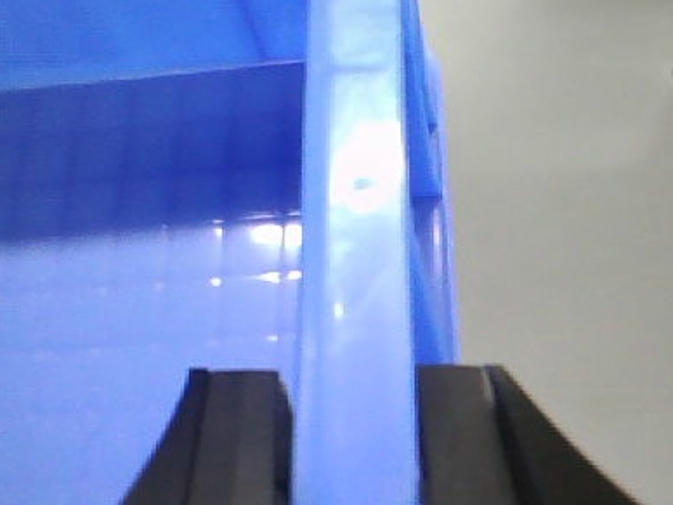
**Question:** Need depth of the point at (153, 363) from the camera. I need it in mm.
**Answer:** 277

**Question:** How far away does the point at (130, 183) sit from the point where this was shot in mm?
**Answer:** 312

**Question:** How far is the point at (578, 188) from where the picture was taken in mm?
**Answer:** 1238

**Question:** Given 140 millimetres, is the point at (257, 198) nearer the camera than that?
**Answer:** no

